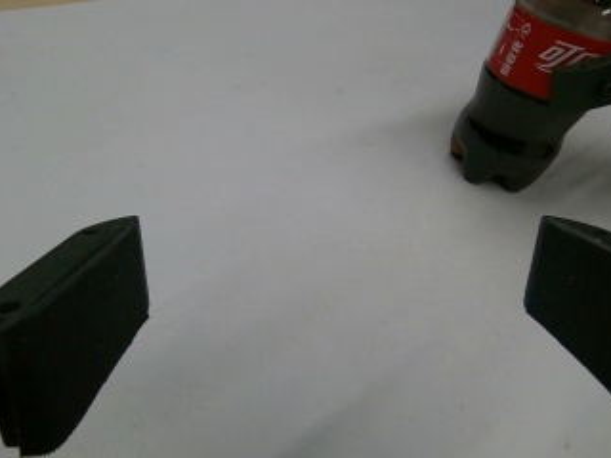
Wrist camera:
(1) Of the spot at pixel (338, 81) and the bottle near (516, 115), is the latter farther from the camera?
Solution: no
(2) Estimate depth: the spot at pixel (527, 193). Reply in plain English.
Solution: The distance from the camera to the spot at pixel (527, 193) is 26.5 cm.
(3) Determine the additional camera distance of the spot at pixel (231, 256) over the spot at pixel (212, 333). Reply in plain English.
Solution: Behind the spot at pixel (212, 333), at a greater camera distance, sits the spot at pixel (231, 256), by 2.7 cm.
(4) How far is the spot at pixel (294, 195) from me, looking through this camera? Reply in plain English.
Solution: The z-distance from the camera to the spot at pixel (294, 195) is 23.5 cm.
(5) How far is the spot at pixel (338, 81) from the bottle near (516, 115)? Reply in plain English.
Solution: The vector from the spot at pixel (338, 81) to the bottle near (516, 115) has a length of 14.8 cm.
(6) What's the depth of the spot at pixel (432, 144) in this frame? Reply in plain English.
Solution: The depth of the spot at pixel (432, 144) is 28.7 cm.
(7) Can you measure the spot at pixel (27, 193) to the spot at pixel (527, 193)? Reply in plain English.
Solution: The distance of the spot at pixel (27, 193) from the spot at pixel (527, 193) is about 29.0 cm.
